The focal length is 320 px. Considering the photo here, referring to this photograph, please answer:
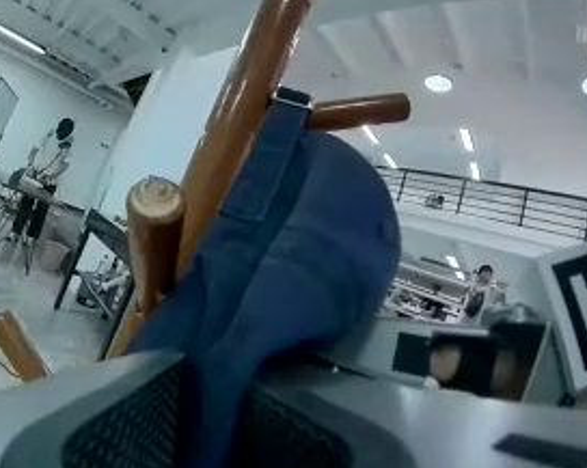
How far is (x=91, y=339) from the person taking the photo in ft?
6.793

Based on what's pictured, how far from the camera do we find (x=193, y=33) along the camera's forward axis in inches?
110.52

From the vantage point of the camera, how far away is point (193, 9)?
8.366 ft

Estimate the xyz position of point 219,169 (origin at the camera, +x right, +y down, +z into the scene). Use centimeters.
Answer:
(-3.7, -3.3, 16.1)

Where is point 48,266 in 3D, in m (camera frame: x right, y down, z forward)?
(-2.580, 0.437, 2.866)

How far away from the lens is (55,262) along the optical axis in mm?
2916

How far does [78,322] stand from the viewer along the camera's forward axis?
7.230 feet

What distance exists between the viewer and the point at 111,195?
111.32 inches

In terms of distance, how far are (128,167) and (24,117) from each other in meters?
3.120

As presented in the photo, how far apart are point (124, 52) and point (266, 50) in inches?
191.80

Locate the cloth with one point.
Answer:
[262,281]

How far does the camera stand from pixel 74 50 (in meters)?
3.527

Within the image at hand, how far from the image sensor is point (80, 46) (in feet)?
11.725

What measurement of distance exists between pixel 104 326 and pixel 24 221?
84.78 inches

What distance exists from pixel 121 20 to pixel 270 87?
144.78 inches
